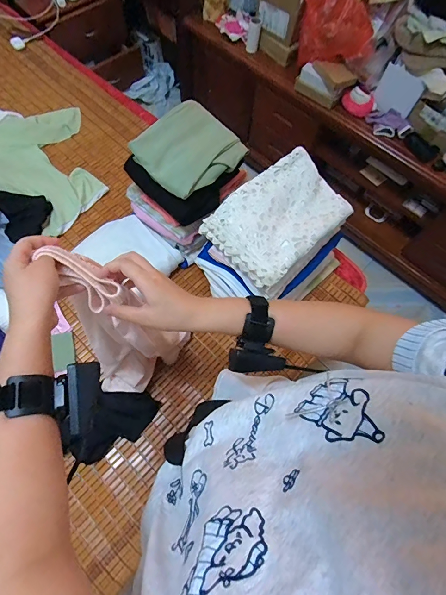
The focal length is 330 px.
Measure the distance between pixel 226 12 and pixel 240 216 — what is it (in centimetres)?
114.4

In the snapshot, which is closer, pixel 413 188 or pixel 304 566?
pixel 304 566

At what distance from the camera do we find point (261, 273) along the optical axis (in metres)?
0.72

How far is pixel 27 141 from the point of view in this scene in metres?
1.12

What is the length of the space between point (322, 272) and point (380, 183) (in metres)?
0.72

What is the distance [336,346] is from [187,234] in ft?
1.91

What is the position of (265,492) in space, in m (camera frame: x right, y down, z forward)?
(0.030, 0.137, 0.241)

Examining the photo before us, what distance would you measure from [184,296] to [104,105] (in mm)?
1152

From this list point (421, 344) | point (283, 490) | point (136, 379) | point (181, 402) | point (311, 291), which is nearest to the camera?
point (283, 490)

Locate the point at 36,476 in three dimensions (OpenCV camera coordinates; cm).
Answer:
(-15.5, 14.8, 27.8)

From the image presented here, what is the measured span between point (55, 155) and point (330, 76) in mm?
976

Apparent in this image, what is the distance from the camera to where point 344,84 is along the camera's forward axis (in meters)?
1.16

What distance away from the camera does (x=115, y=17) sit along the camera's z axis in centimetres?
167.3

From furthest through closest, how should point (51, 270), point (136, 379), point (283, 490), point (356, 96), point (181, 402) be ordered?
point (356, 96)
point (181, 402)
point (136, 379)
point (51, 270)
point (283, 490)

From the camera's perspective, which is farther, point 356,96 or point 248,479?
point 356,96

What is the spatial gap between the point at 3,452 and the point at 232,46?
1572 mm

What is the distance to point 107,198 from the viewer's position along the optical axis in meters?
1.07

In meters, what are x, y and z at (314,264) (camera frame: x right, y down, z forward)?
(0.258, -0.094, 0.948)

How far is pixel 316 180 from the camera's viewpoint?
810 mm

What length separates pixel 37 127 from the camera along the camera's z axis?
1.15 m

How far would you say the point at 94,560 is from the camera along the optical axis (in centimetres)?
70.1

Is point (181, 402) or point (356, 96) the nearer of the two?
point (181, 402)

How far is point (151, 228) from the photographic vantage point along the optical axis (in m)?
0.94
